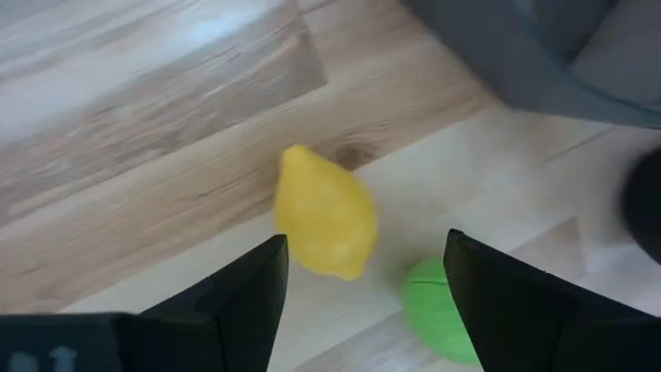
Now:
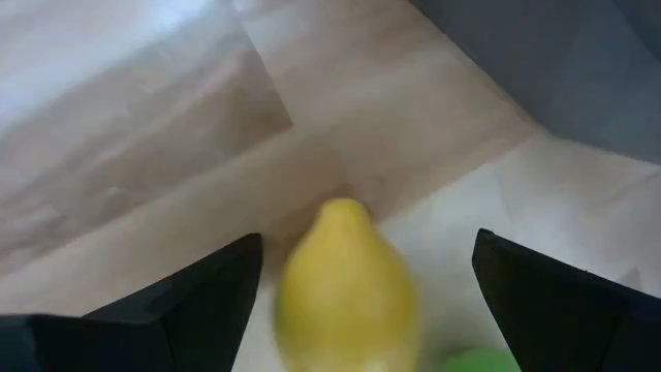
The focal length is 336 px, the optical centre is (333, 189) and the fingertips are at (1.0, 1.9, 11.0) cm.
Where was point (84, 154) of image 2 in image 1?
[198, 90]
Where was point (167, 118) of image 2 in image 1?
[250, 71]
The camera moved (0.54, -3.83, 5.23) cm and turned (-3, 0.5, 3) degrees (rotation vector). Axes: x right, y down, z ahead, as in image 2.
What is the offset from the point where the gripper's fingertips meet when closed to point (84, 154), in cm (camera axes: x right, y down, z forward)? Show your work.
Match in image 1: (198, 90)
Lens distortion: small
Corrected for the turn = (198, 90) rotated by (3, -0.5, -3) degrees = (187, 78)
Parallax in x = 187 - 84 = 103 px
Pixels from centre = 187 - 333 = -146 px
Depth = (focal length * move right - pixels from centre * move ahead) / parallax = (336 * 0.54 - (-146) * 5.23) / 103 = (181.44 - (-763.58)) / 103 = 945.02 / 103 = 9.2 cm
Right of the camera = (x - centre x) * depth / focal length = (84 - 333) * 9.2 / 336 = -6.8 cm
Down from the camera = (y - centre y) * depth / focal length = (154 - 189) * 9.2 / 336 = -1.0 cm
Offset = (right, down, depth) - fingertips = (-6.8, -1.0, 9.2) - (1.0, 1.9, 11.0) = (-7.8, -2.9, -1.8) cm
If I closed now, would that point be between the fingertips? no
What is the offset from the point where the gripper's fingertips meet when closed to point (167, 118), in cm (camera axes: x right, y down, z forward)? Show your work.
Match in image 1: (250, 71)
Lens distortion: small
Corrected for the turn = (250, 71) rotated by (3, -0.5, -3) degrees = (239, 55)
Parallax in x = 239 - 167 = 72 px
Pixels from centre = 239 - 333 = -94 px
Depth = (focal length * move right - pixels from centre * move ahead) / parallax = (336 * 0.54 - (-94) * 5.23) / 72 = (181.44 - (-491.62)) / 72 = 673.06 / 72 = 9.3 cm
Right of the camera = (x - centre x) * depth / focal length = (167 - 333) * 9.3 / 336 = -4.6 cm
Down from the camera = (y - centre y) * depth / focal length = (118 - 189) * 9.3 / 336 = -2.0 cm
Offset = (right, down, depth) - fingertips = (-4.6, -2.0, 9.3) - (1.0, 1.9, 11.0) = (-5.6, -3.9, -1.7) cm
If I closed now, would that point be between the fingertips? no
